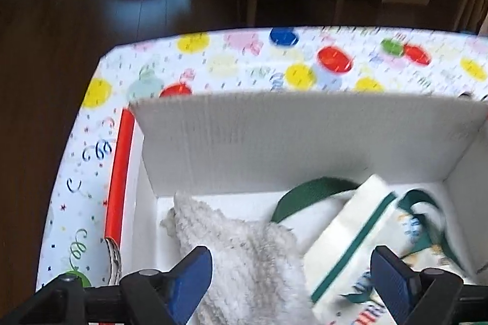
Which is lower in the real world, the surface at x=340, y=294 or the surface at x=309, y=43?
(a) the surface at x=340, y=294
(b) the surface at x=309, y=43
(b) the surface at x=309, y=43
